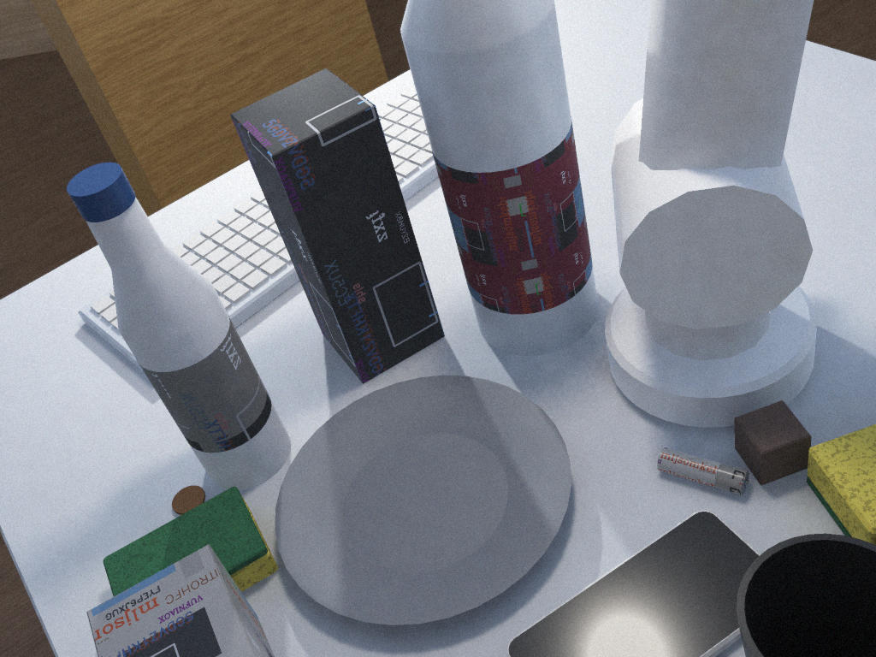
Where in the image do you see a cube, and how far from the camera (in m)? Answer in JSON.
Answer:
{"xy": [772, 442], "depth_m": 0.527}

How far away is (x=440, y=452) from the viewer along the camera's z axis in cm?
60.9

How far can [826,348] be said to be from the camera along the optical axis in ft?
1.987

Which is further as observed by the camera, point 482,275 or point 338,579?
point 482,275

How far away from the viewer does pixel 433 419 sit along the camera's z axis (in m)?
0.626

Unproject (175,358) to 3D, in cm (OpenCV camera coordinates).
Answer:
(-15.1, 1.7, 54.5)

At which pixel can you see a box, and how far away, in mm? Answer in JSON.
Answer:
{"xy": [342, 220], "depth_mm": 593}

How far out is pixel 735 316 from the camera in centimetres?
52.7

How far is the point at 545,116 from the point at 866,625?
30.8cm

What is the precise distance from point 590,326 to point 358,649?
0.896ft

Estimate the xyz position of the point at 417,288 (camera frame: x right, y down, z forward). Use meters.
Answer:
(-0.014, -0.027, 0.654)

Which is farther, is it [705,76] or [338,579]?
[338,579]

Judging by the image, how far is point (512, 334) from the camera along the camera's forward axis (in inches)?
25.57

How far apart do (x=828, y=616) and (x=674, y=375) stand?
0.608ft

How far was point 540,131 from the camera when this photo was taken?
0.545m

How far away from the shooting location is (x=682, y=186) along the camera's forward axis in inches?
18.79

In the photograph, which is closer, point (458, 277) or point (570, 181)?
point (570, 181)

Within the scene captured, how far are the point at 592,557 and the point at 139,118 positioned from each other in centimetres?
160.9

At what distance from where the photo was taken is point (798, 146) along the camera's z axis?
2.501 feet
